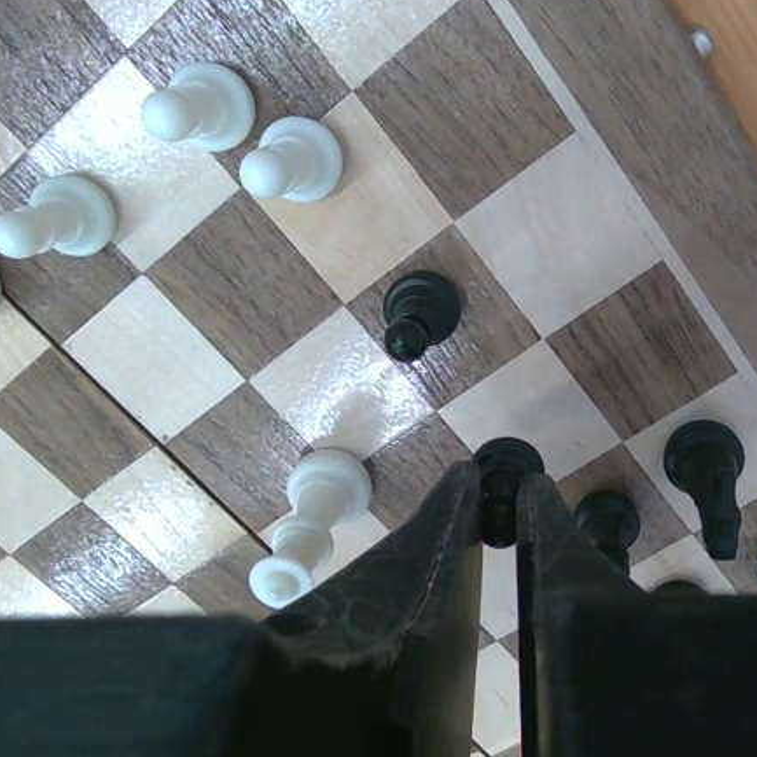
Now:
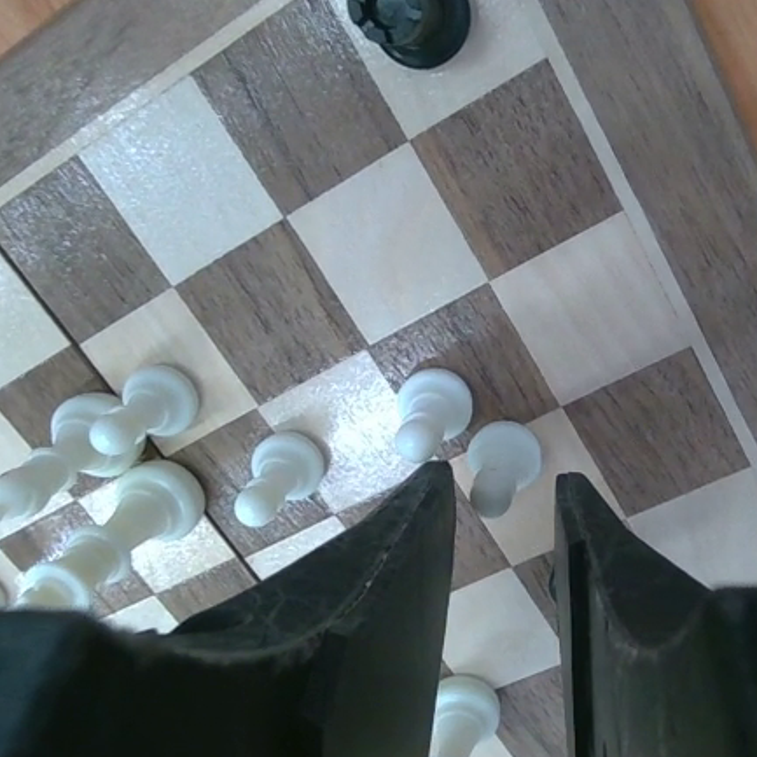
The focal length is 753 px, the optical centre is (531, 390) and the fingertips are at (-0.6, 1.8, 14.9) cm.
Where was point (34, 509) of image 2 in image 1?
out of view
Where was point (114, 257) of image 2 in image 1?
out of view
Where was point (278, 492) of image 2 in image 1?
[46, 224]
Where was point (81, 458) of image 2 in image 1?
out of view
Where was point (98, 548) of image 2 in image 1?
out of view
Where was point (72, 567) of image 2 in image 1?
out of view
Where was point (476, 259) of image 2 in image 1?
out of view
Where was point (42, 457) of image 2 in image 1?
out of view
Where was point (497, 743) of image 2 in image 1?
[369, 518]
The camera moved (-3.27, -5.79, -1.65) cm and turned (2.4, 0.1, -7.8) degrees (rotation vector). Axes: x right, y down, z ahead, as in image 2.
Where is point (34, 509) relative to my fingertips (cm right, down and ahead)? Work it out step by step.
Match in image 1: out of view, so can't triangulate
Depth ≈ 14.5 cm
Right of the camera = (x − centre x) × depth ÷ focal length = (34 − 531) × 14.5 ÷ 753 = -9.6 cm
Down from the camera = (y − centre y) × depth ÷ focal length = (509 − 390) × 14.5 ÷ 753 = 2.3 cm
From the fingertips = (right, down, depth) − fingertips = (-9.6, 2.3, 14.5) − (-0.6, 1.8, 14.9) = (-9.0, 0.5, -0.4) cm
Between the fingers? no
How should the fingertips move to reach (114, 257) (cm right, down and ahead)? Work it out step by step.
Match in image 1: out of view, so can't triangulate
Depth ≈ 15.5 cm
Right of the camera = (x − centre x) × depth ÷ focal length = (114 − 531) × 15.5 ÷ 753 = -8.6 cm
Down from the camera = (y − centre y) × depth ÷ focal length = (257 − 390) × 15.5 ÷ 753 = -2.7 cm
From the fingertips = (right, down, depth) − fingertips = (-8.6, -2.7, 15.5) − (-0.6, 1.8, 14.9) = (-8.0, -4.5, 0.6) cm
Between the fingers? no
